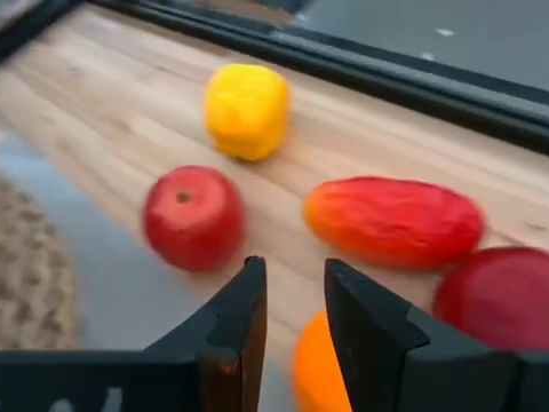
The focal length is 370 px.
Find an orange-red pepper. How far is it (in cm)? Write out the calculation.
Position in the image: (394, 221)
Edge pixels: (304, 209), (482, 237)
Size in pixels = √((482 - 304)² + (237 - 209)²) = 180 px
Physical size ≈ 11.5 cm
Distance = focal length × physical size / size in pixels = 370 × 11.5 / 180 = 23.6 cm
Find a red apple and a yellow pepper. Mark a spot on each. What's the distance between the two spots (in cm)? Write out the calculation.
Red apple: at (191, 215), depth ≈ 25.4 cm
Yellow pepper: at (247, 109), depth ≈ 30.8 cm
Difference in the image plane ≈ 9.4 cm
Depth difference = 30.8 - 25.4 = 5.4 cm
Distance = √(difference in the image plane² + depth difference²) = √(9.4² + 5.4²) = 10.8 cm
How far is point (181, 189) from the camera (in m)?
0.27
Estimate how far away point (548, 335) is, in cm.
17.4
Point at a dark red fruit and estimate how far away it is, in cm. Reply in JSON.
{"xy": [524, 300], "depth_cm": 18.4}
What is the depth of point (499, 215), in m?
0.27
